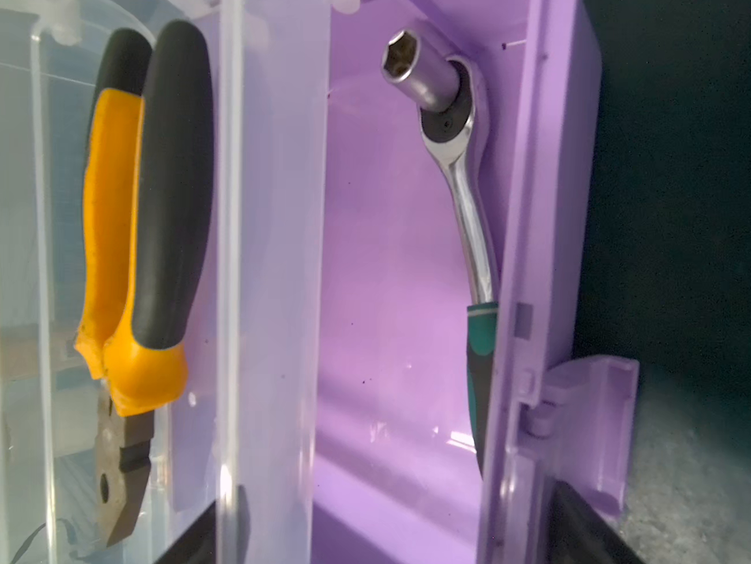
From the current fingertip position, the ratchet wrench seen at <460, 189> is reached by moving 0.027m to the right, 0.056m up and 0.077m forward.
